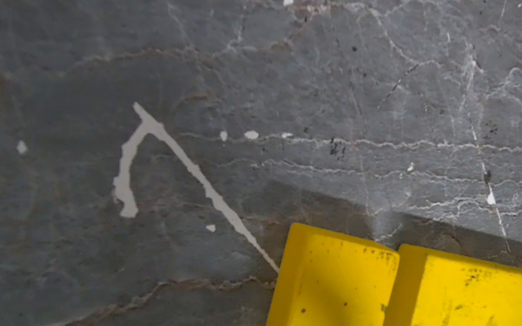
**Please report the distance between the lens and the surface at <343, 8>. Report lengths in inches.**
Depth: 4.4 inches.

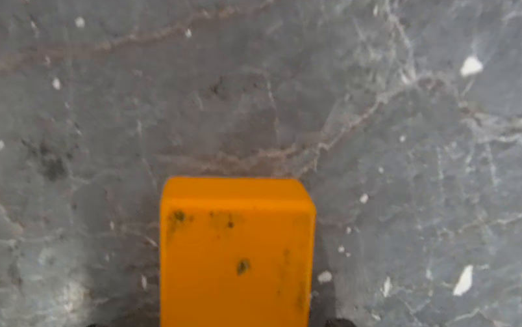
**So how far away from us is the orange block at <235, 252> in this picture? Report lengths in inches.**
3.1 inches.

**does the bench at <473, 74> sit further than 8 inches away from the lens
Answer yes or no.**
No

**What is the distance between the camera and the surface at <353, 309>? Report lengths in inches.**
It's 4.1 inches away.

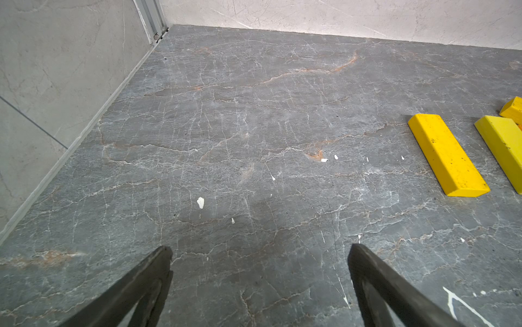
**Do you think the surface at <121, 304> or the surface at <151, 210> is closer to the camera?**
Pretty sure it's the surface at <121, 304>.

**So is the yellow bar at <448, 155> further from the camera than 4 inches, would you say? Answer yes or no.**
Yes

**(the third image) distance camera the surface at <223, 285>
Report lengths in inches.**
It's roughly 5.3 inches from the lens.

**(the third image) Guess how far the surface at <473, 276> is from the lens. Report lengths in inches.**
Roughly 5.5 inches.

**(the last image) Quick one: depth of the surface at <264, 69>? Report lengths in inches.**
I'd estimate 11.2 inches.

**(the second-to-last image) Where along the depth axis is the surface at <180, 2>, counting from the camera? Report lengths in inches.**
It's roughly 3.2 inches from the lens.

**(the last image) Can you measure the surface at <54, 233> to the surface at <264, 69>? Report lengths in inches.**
roughly 11.4 inches

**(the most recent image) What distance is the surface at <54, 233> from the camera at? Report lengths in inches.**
Roughly 5.9 inches from the viewpoint.

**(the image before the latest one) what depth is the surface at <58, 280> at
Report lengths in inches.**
Roughly 3.7 inches from the viewpoint.

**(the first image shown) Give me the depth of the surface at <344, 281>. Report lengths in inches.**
Close to 3.8 inches.

